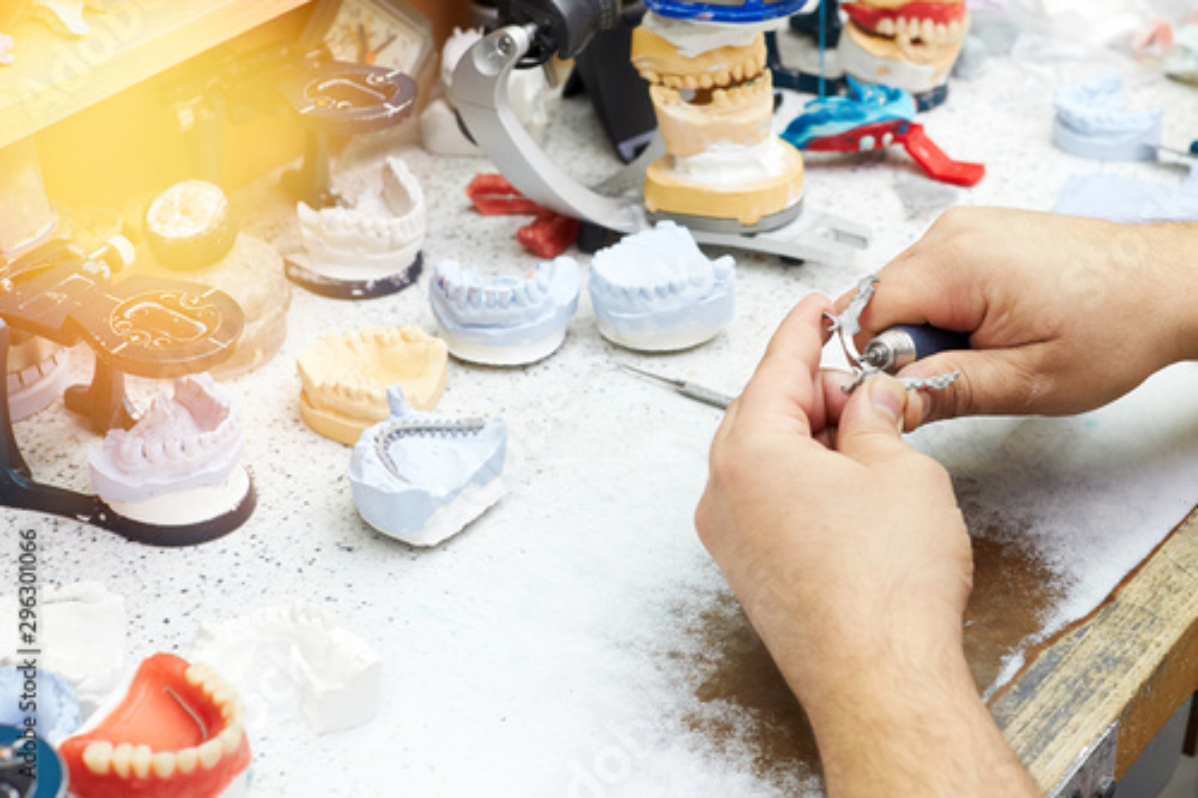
Work out how far the plaster dental model at 715,123 is from the camera's viewpoint. [mm] A rough figure will do. Write numbers in words. nine hundred fifty-nine millimetres
Tell me by how much the upper jaw cast at 367,228 is farther from the camera than the dental handpiece at 909,346. [mm] A rough figure will do. Write numbers in words. one hundred forty-five millimetres
The upper jaw cast at 367,228 is how far from the dental handpiece at 909,346? [mm] A rough figure will do. Write numbers in words. two hundred seventy-six millimetres
What distance separates the blue plaster dental cast at 427,473 from the camera? [mm] A rough figure will do. Write numbers in words. eight hundred four millimetres
Guess how far the point at 727,17 is from the lens. [mm] A rough figure will do. Write numbers in words. nine hundred twenty millimetres
